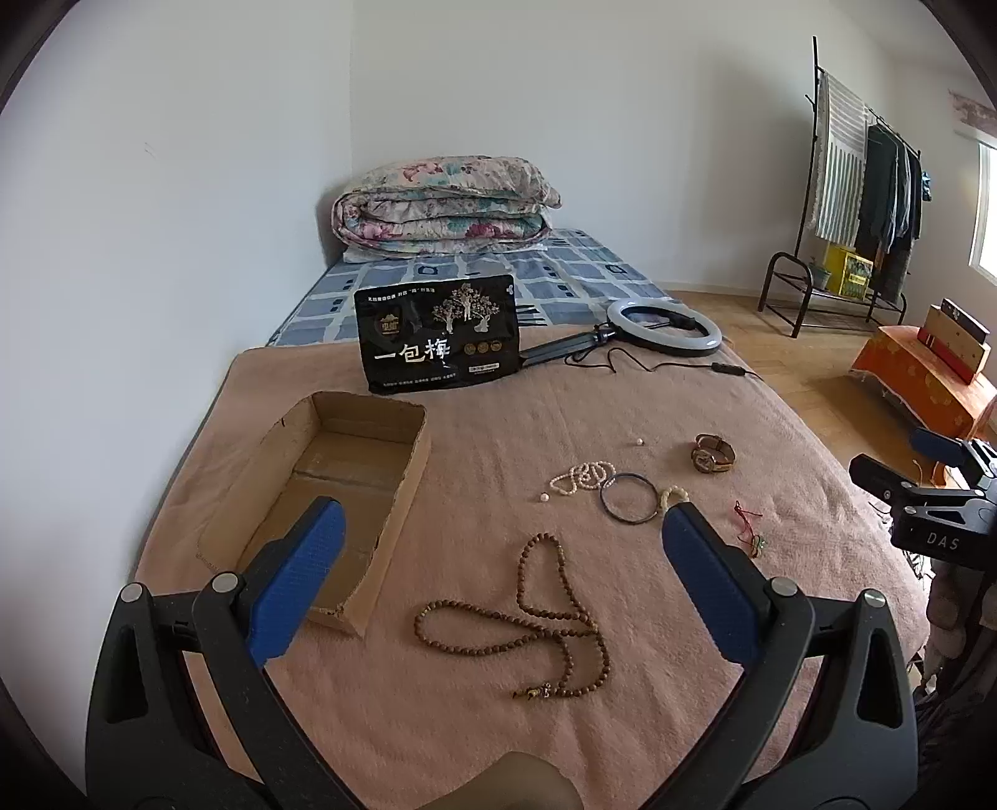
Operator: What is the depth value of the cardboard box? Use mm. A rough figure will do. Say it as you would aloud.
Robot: three hundred eighty-eight millimetres
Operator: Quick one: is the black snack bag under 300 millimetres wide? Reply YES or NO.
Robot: YES
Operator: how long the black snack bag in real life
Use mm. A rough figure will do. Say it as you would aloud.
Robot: two hundred thirty-six millimetres
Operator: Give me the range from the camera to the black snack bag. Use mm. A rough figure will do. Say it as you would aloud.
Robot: five hundred fifty-six millimetres
